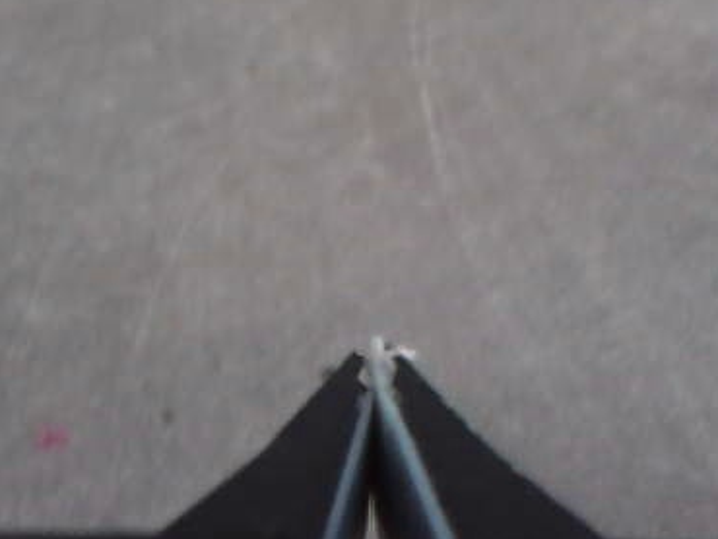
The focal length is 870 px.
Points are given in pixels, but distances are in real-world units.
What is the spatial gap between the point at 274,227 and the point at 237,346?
6.9 cm

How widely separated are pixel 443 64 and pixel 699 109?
137 millimetres

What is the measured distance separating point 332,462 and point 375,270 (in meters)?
0.243

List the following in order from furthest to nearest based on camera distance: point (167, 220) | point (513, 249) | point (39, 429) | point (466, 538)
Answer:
point (167, 220) > point (513, 249) > point (39, 429) > point (466, 538)

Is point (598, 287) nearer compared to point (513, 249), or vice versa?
point (598, 287)

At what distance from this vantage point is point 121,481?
0.893ft

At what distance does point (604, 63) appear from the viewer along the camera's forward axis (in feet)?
1.484

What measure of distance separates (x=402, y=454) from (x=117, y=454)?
201 millimetres

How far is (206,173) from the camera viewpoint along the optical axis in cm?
40.5

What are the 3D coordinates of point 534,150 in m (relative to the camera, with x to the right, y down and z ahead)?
(0.080, -0.054, 0.394)

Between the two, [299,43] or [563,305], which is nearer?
[563,305]

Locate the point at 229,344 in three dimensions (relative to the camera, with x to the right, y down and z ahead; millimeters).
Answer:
(-46, 26, 314)

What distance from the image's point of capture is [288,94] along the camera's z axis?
1.516ft

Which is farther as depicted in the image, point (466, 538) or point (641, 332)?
point (641, 332)

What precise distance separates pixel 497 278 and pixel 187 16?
330 mm

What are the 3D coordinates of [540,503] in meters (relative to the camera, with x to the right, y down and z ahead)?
(0.018, 0.023, 0.089)

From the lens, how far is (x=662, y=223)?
13.46 inches

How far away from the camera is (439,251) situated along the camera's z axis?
13.51 inches

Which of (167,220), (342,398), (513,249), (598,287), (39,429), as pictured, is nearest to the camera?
(342,398)

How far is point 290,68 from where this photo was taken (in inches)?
19.11

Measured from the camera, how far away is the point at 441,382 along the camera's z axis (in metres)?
0.290

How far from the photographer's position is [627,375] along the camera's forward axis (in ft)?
0.929
